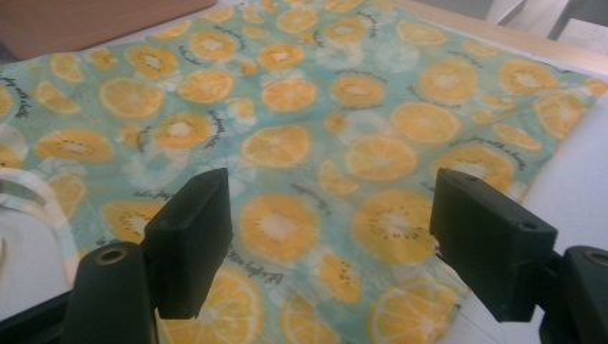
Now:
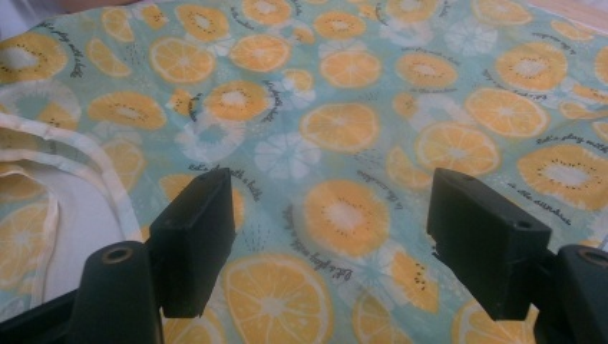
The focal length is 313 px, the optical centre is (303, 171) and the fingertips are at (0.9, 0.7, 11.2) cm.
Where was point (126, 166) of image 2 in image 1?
[69, 197]
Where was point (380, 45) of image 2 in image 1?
[316, 71]
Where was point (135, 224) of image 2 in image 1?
[73, 248]
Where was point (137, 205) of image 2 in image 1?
[77, 231]
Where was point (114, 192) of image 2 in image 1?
[54, 221]
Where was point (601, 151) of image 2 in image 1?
[498, 148]
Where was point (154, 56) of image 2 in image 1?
[103, 94]
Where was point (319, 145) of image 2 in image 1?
[255, 164]
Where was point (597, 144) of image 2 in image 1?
[495, 142]
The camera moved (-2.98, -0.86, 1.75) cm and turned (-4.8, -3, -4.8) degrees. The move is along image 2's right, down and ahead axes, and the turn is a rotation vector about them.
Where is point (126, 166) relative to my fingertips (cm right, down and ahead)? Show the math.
In image 1: (69, 197)
Lens distortion: small
Without the rotation = (69, 197) rotated by (4.8, 3, 4.8) degrees = (94, 152)
Shift in x = 94 - 126 = -32 px
Pixels from centre = 94 - 303 = -209 px
Depth = (focal length · move right - pixels from centre · move ahead) / shift = (313 · (-2.98) - (-209) · 1.75) / (-32) = (-932.74 - (-365.75)) / (-32) = -566.99 / (-32) = 17.7 cm
Right of the camera = (x - centre x) · depth / focal length = (126 - 303) · 17.7 / 313 = -10.0 cm
Down from the camera = (y - centre y) · depth / focal length = (166 - 171) · 17.7 / 313 = -0.3 cm
Offset = (right, down, depth) - fingertips = (-10.0, -0.3, 17.7) - (0.9, 0.7, 11.2) = (-10.9, -1.0, 6.5) cm
Between the fingers? no
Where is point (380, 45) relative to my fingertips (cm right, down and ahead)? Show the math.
In image 1: (316, 71)
Lens distortion: small
Without the rotation = (316, 71) rotated by (4.8, 3, 4.8) degrees = (343, 43)
Shift in x = 343 - 380 = -37 px
Pixels from centre = 343 - 303 = 40 px
Depth = (focal length · move right - pixels from centre · move ahead) / shift = (313 · (-2.98) - 40 · 1.75) / (-37) = (-932.74 - 70) / (-37) = -1002.74 / (-37) = 27.1 cm
Right of the camera = (x - centre x) · depth / focal length = (380 - 303) · 27.1 / 313 = 6.7 cm
Down from the camera = (y - centre y) · depth / focal length = (45 - 171) · 27.1 / 313 = -10.9 cm
Offset = (right, down, depth) - fingertips = (6.7, -10.9, 27.1) - (0.9, 0.7, 11.2) = (5.8, -11.6, 15.9) cm
Between the fingers? no
